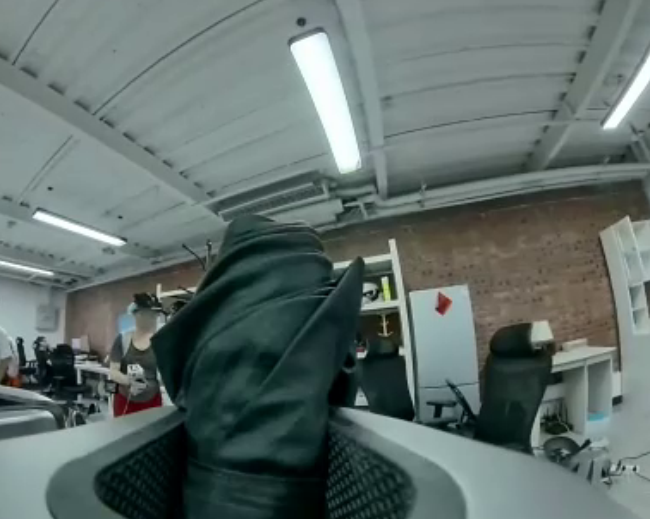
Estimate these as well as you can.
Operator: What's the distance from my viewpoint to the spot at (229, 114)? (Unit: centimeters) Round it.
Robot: Approx. 190cm
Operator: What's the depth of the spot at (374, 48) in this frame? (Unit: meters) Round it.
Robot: Approx. 1.58m
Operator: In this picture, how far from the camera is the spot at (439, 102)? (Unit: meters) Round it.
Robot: Approx. 2.10m
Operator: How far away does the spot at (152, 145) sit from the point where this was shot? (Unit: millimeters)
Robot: Approx. 1957mm
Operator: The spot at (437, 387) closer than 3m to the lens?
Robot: Yes
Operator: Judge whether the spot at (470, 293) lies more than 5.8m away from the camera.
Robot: No
